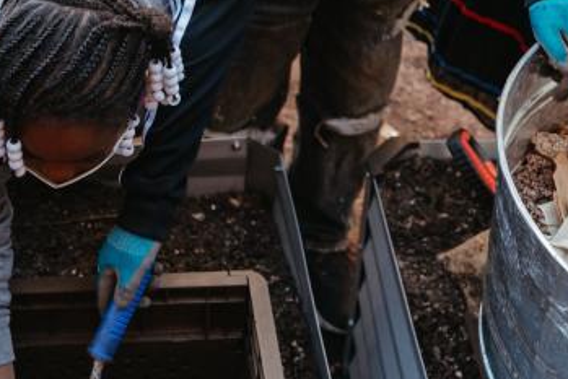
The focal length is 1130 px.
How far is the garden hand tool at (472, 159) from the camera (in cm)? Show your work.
Opposite edges: (452, 133), (496, 188)
True size parallel to the image plane ≈ 13.2 cm
Size in pixels = √((496 − 452)² + (188 − 133)²) = 70 px
Depth = focal length × true size ÷ size in pixels = 1130 × 13.2 ÷ 70 = 213.1 cm
